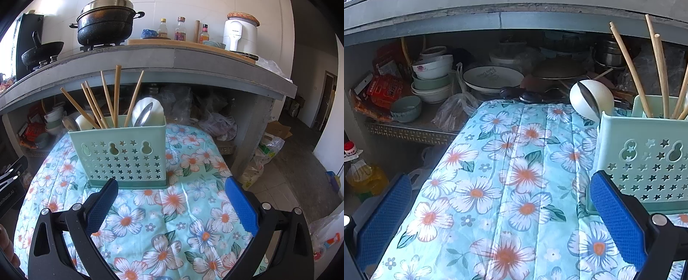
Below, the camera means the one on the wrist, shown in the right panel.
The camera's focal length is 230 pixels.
**Question:** If I'm looking through this camera, how far away is the mint-green utensil holder located at (x=666, y=162) (millimeters)? Roughly is fine.
**Answer:** around 208 mm

**Question:** When you look at this photo, can you tell me which of the two, the oil bottle located at (x=361, y=169) or the floral tablecloth located at (x=500, y=209), is positioned farther away from the camera that took it?
**Answer:** the oil bottle

**Question:** Please estimate how far the mint-green utensil holder located at (x=666, y=162) lies from the floral tablecloth located at (x=500, y=209). In millimeters, please. Roughly is fine.
**Answer:** around 207 mm

**Question:** How far from the camera would you say the surface at (x=544, y=23) is (millimeters)? Roughly is fine.
**Answer:** around 358 mm

**Question:** Estimate the distance between the camera and the concrete counter located at (x=500, y=0). In millimeters, please. Roughly is fine.
**Answer:** around 304 mm

